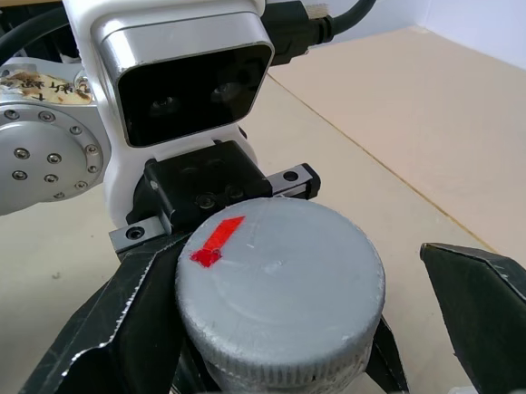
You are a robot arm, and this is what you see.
(1) Find the true width of the grey ribbed lid. Report lengths in cm. Number only.
Solution: 5
(2) Can you tell how far the grey ribbed lid is from the camera (cm)? Number only.
Solution: 8
